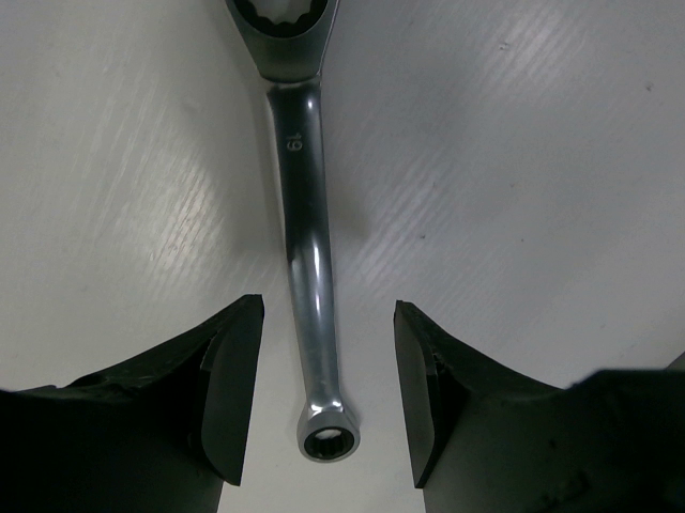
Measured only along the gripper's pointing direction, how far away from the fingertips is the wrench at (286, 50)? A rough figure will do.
That'd be 46 millimeters.
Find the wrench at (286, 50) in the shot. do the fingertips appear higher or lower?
In the shot, the fingertips appear lower than the wrench at (286, 50).
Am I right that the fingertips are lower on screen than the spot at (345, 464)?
No.
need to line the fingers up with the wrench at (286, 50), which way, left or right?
The wrench at (286, 50)? left.
